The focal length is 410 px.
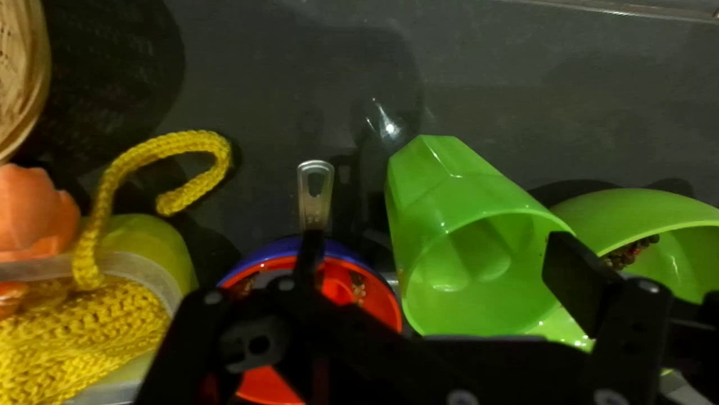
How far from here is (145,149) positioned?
0.806ft

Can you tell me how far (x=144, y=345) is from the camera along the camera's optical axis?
0.832 ft

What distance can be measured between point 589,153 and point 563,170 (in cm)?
2.1

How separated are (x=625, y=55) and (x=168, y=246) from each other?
312 mm

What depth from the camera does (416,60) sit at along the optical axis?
248 mm

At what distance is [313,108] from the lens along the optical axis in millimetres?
256

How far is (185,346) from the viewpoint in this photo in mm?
90

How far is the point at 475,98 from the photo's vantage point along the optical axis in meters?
0.27

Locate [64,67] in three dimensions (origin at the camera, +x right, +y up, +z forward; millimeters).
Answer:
(-162, 74, 227)

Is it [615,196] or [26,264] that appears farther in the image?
[615,196]

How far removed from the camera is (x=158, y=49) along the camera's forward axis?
0.23 metres

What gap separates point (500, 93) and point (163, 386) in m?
0.25

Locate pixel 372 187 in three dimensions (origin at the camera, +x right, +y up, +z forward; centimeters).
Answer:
(0.9, 1.0, 28.9)

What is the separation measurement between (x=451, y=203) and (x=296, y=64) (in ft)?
0.41

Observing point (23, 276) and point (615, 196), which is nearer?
point (23, 276)

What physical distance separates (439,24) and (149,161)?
192mm

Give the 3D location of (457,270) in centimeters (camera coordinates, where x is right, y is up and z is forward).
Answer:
(5.9, -4.1, 25.2)

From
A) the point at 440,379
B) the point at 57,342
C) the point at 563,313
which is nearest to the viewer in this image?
the point at 440,379

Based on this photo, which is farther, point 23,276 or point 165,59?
point 165,59

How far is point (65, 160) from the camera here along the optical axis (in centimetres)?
25.2

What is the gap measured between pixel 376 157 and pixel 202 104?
11.3cm

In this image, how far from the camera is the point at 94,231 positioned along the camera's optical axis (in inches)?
8.37

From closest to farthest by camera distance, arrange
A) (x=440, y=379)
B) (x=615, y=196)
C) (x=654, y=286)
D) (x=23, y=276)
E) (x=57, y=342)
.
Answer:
(x=440, y=379), (x=654, y=286), (x=23, y=276), (x=57, y=342), (x=615, y=196)
